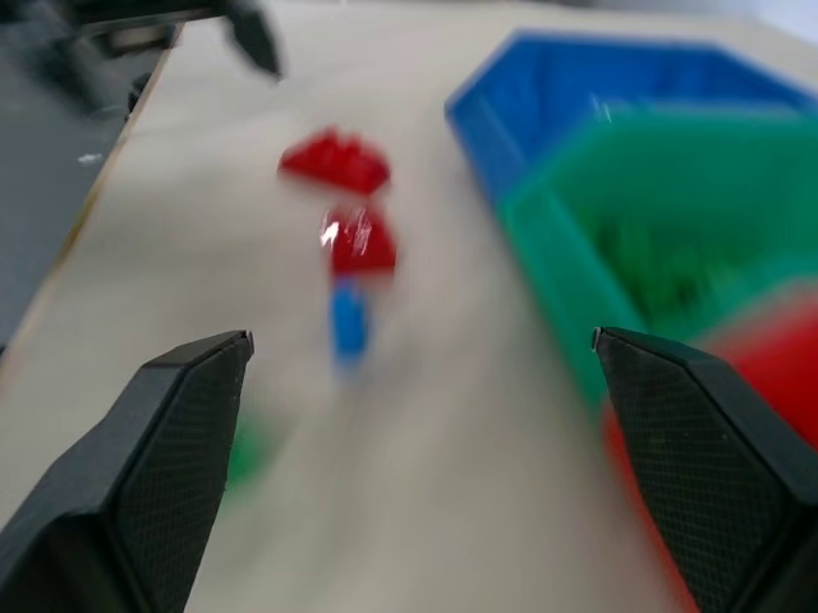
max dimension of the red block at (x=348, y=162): 2.4 inches
